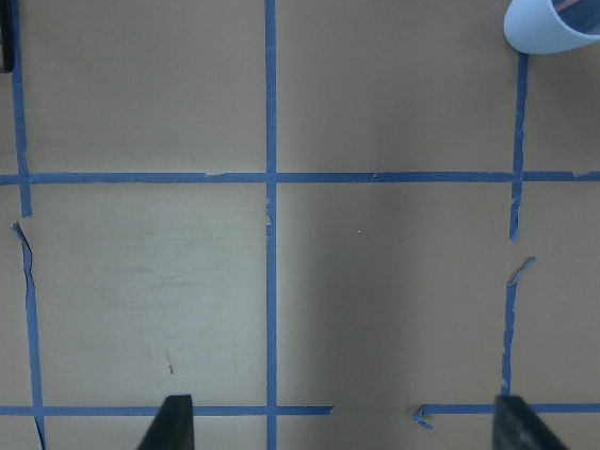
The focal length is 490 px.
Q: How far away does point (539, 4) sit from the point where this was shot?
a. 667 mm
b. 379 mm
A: b
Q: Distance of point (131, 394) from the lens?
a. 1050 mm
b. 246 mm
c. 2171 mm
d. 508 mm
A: d
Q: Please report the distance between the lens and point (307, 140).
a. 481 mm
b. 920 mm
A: a
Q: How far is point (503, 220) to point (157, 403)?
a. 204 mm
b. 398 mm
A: b
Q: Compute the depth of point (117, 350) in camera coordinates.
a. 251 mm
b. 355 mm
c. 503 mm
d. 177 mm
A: c
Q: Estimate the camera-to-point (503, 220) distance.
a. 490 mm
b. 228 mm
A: a
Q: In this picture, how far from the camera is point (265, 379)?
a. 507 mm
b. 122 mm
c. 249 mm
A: a
